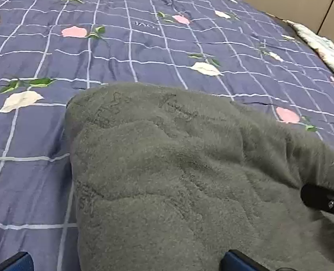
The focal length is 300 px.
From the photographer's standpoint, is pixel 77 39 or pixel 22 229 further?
pixel 77 39

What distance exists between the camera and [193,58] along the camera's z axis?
485 mm

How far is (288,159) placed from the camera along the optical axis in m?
0.21

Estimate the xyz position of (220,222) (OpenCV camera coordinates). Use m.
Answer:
(0.030, 0.046, 0.153)

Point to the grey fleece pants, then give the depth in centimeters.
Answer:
[177,195], 14.8 centimeters

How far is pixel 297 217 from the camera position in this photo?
0.20m

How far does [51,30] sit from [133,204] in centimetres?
39.7

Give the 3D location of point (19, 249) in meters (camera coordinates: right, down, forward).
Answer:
(-0.099, 0.075, 0.172)

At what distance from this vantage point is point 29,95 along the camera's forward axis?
0.968ft

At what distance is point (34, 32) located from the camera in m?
0.42

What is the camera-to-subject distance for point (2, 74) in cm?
31.4

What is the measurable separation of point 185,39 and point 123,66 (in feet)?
0.66

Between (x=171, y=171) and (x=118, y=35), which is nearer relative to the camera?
(x=171, y=171)

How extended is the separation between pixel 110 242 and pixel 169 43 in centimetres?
44.2

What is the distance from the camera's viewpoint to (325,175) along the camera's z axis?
221 millimetres

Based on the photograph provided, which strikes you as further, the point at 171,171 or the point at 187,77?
the point at 187,77

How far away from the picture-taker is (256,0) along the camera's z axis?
5.577 feet

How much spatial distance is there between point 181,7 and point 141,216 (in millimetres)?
706
